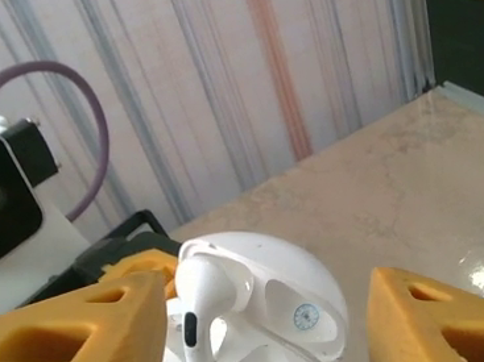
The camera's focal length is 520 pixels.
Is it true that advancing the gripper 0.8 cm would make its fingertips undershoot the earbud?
yes
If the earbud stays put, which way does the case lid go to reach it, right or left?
left
